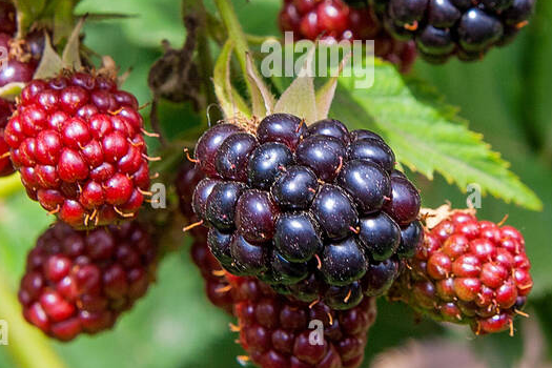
Question: width of the dark purple blackberry at x=305, y=208 in cm? Number only.
Answer: 2.3

Question: How far back from the lens is the dark purple blackberry at x=305, y=208 in cm? Number only.
Answer: 17.5

